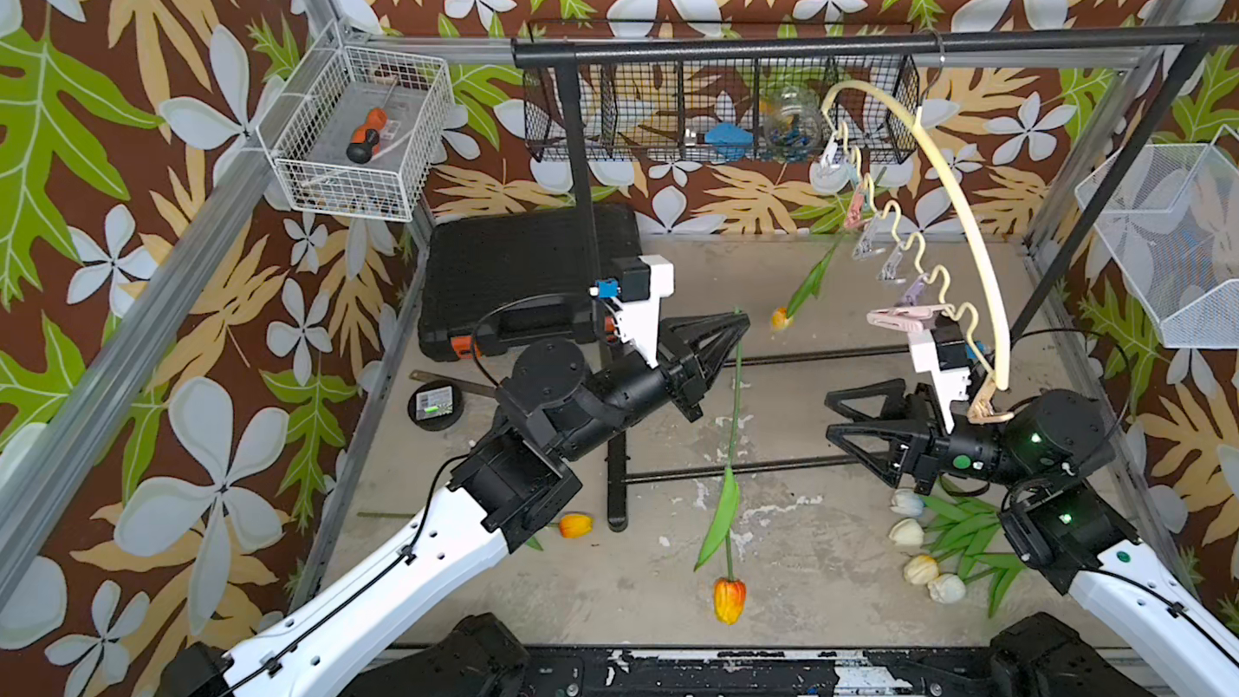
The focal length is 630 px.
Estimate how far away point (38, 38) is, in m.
0.52
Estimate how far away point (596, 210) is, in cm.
118.7
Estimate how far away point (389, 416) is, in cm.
100.0
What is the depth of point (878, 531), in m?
0.88
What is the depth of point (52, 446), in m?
0.51
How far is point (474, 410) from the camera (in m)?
1.00
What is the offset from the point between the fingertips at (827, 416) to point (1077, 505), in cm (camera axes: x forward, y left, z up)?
-5.3, -21.1, -7.0
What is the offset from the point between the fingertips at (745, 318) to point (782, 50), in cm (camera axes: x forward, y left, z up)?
-8.9, -2.4, 21.9
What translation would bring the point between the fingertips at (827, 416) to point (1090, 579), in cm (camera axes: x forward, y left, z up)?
-9.9, -19.4, -11.5
